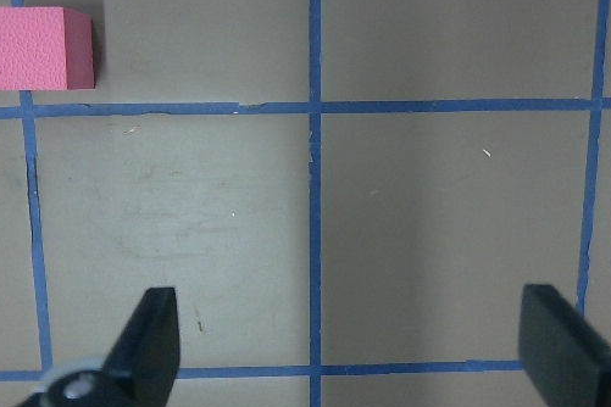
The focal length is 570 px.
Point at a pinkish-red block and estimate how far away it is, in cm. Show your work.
Pixel: (33, 49)
Endpoints: (37, 6), (37, 90)
Span in the image = 90 − 6 = 84 px
Physical span ≈ 6.0 cm
Depth = focal length × physical span / span in the image = 570 × 6.0 / 84 = 40.7 cm
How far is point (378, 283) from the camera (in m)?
0.506
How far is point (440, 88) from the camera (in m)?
0.480
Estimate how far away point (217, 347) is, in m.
0.513
